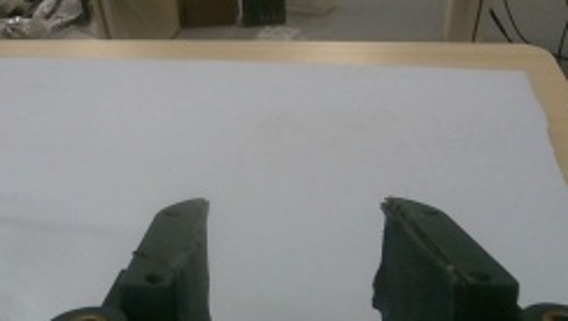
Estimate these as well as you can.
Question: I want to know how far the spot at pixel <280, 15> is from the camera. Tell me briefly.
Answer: The spot at pixel <280, 15> has a depth from the camera of 235.7 cm.

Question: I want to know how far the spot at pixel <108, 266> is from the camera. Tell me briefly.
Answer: The spot at pixel <108, 266> has a depth from the camera of 22.2 cm.

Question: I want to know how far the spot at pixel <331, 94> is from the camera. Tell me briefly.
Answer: The spot at pixel <331, 94> has a depth from the camera of 34.7 cm.

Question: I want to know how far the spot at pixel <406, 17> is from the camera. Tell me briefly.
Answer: The spot at pixel <406, 17> has a depth from the camera of 235.3 cm.

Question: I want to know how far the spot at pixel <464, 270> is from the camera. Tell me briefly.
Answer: The spot at pixel <464, 270> has a depth from the camera of 7.2 cm.

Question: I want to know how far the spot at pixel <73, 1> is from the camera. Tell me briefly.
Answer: The spot at pixel <73, 1> has a depth from the camera of 243.7 cm.

